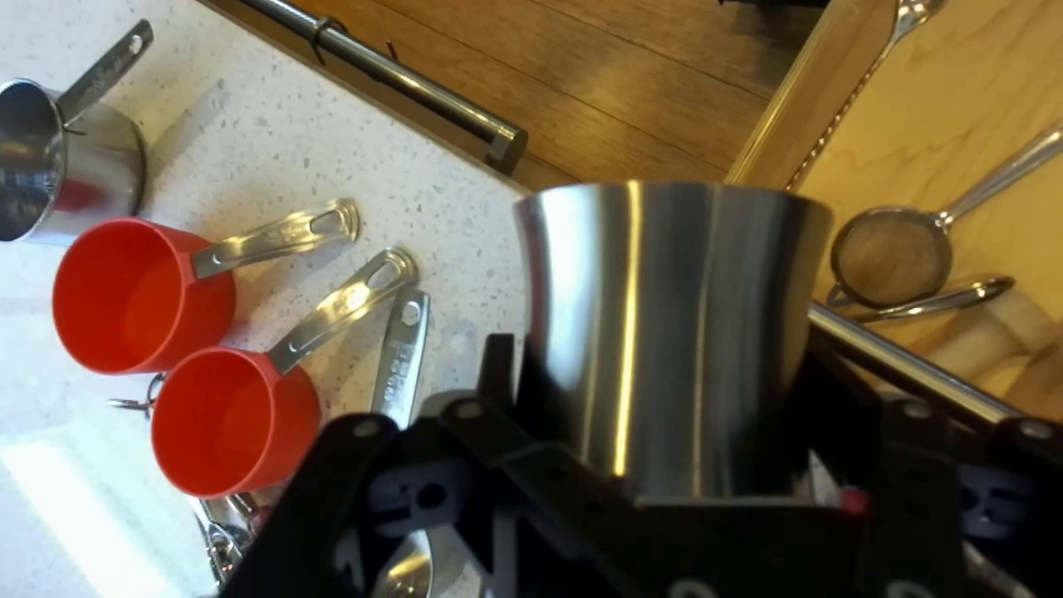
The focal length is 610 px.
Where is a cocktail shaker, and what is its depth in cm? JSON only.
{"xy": [665, 332], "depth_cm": 11.7}
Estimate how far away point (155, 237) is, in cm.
29.0
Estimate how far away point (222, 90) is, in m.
0.304
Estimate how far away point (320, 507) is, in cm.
9.2
